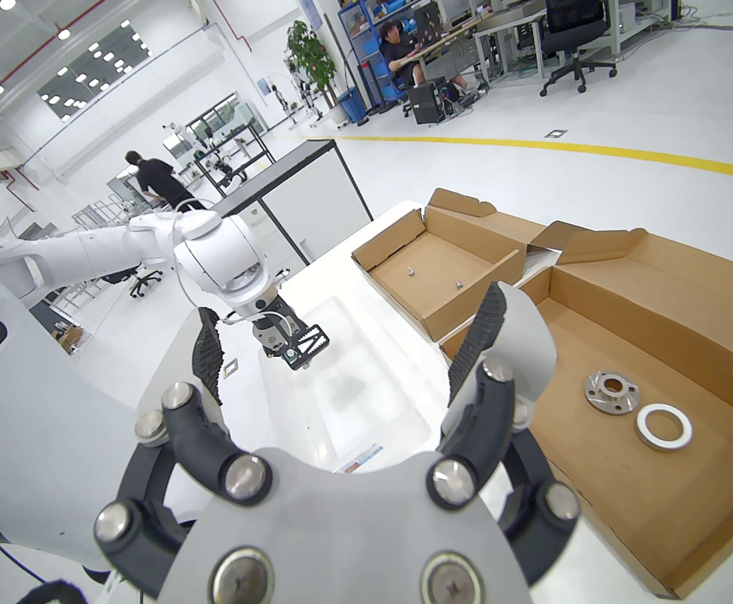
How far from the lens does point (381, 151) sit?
140.78 inches

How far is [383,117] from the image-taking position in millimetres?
4662

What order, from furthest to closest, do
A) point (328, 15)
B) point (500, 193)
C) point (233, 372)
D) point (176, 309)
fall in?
point (328, 15), point (176, 309), point (500, 193), point (233, 372)

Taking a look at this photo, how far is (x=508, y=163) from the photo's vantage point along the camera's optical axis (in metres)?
2.074

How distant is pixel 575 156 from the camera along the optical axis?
175.7 centimetres

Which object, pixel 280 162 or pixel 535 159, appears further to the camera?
pixel 535 159

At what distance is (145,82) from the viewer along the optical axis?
14.425 ft

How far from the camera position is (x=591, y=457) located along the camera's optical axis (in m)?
0.284

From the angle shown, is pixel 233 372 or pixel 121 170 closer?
pixel 233 372

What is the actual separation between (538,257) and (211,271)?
22.19 inches

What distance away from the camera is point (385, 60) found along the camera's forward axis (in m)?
3.871

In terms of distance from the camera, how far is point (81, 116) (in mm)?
4315

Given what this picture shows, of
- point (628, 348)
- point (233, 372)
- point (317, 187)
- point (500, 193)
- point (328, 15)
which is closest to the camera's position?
point (628, 348)

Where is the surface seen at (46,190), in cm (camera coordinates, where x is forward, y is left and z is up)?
(458.2, 545.3, 177.8)

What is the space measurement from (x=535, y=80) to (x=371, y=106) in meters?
2.634

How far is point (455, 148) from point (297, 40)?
3248 millimetres

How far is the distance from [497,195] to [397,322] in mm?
1769

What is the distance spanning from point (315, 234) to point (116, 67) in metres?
5.912

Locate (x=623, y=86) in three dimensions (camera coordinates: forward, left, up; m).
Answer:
(2.041, -2.334, 1.739)

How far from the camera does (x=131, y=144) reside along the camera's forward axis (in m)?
4.720

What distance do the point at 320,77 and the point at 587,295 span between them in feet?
16.701

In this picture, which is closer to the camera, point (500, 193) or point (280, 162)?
point (280, 162)

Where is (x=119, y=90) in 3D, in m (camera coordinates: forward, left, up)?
(4.331, 3.881, 3.354)
